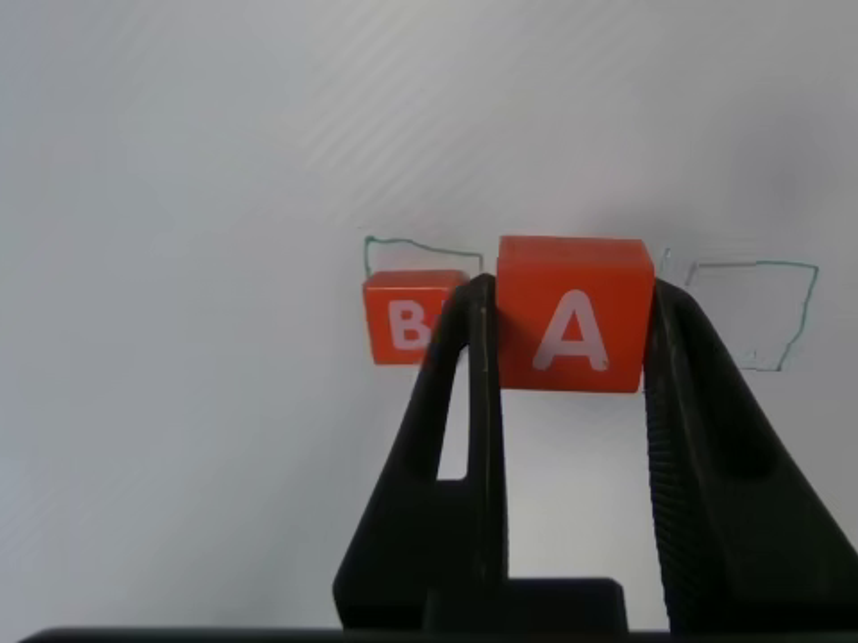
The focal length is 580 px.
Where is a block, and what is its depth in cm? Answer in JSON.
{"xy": [572, 283], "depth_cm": 10.9}
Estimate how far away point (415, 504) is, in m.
0.075
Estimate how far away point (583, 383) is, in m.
0.119
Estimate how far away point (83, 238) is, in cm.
19.9
